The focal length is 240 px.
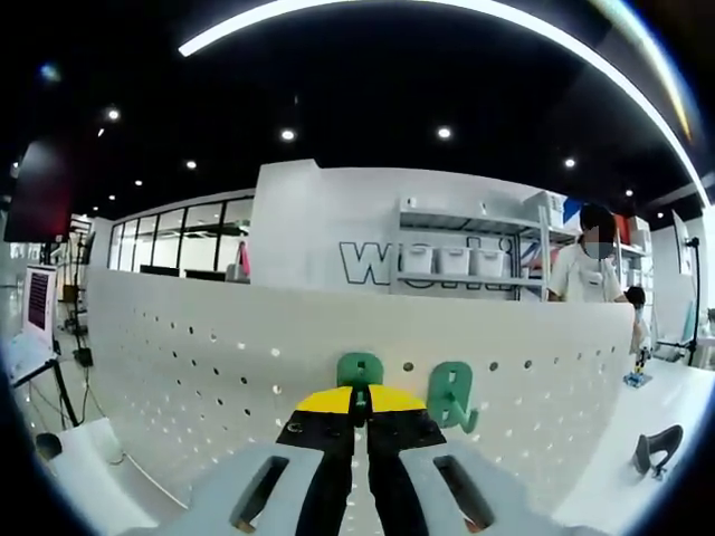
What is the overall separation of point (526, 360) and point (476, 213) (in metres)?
2.149

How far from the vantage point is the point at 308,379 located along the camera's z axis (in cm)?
12.7

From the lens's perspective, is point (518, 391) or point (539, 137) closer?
point (518, 391)

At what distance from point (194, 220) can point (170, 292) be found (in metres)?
4.394

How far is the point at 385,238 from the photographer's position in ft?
8.238

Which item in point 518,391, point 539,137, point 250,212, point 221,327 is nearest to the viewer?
point 518,391

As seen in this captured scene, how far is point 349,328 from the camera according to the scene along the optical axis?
0.126m

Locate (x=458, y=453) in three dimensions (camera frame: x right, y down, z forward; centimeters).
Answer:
(2.8, 5.1, 4.9)

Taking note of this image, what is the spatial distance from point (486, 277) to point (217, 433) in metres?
2.077

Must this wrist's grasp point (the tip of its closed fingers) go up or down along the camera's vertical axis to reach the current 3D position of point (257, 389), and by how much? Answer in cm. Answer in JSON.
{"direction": "down", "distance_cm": 1.9}

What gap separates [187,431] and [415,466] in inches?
8.84

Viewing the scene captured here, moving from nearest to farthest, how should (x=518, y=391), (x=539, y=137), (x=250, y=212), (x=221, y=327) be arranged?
(x=518, y=391)
(x=221, y=327)
(x=539, y=137)
(x=250, y=212)

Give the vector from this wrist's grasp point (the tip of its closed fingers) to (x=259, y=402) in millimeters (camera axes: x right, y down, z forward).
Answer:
(-79, 29, 3)

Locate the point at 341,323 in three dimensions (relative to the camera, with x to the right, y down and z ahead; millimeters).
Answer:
(-11, 26, 126)

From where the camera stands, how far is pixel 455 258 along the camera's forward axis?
190.5 cm

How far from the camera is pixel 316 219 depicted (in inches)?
101.28

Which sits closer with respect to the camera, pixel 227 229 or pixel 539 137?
pixel 539 137

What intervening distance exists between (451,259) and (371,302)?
76.70 inches

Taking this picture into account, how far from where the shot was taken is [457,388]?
116 mm

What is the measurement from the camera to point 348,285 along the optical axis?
8.272ft

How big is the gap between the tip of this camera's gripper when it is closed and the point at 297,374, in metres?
0.049

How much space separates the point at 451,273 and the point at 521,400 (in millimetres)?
1923

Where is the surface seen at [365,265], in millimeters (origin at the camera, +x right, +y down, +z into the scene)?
(48, -116, 2518)

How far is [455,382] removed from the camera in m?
0.117

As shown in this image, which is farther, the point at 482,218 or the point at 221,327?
the point at 482,218

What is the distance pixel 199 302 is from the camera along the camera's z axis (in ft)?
0.457

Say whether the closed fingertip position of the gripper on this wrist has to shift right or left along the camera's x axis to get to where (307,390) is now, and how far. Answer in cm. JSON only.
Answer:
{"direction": "left", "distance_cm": 4.3}
